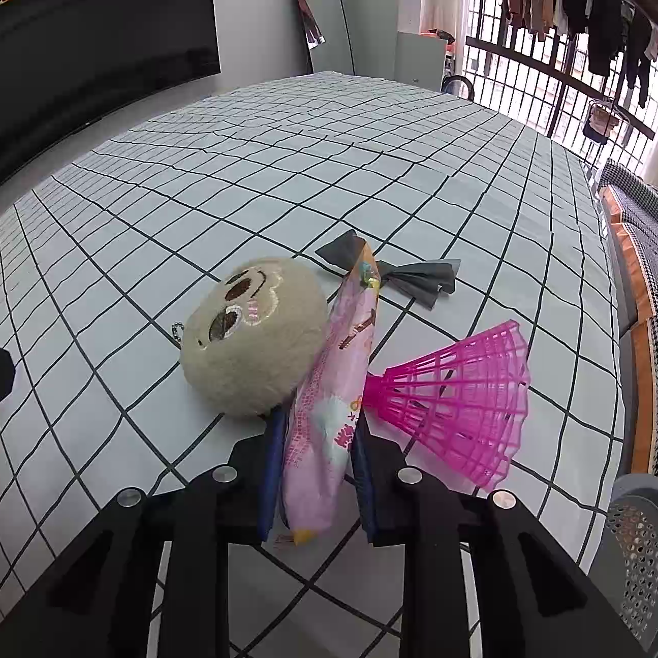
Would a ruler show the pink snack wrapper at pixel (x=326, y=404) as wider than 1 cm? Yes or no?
yes
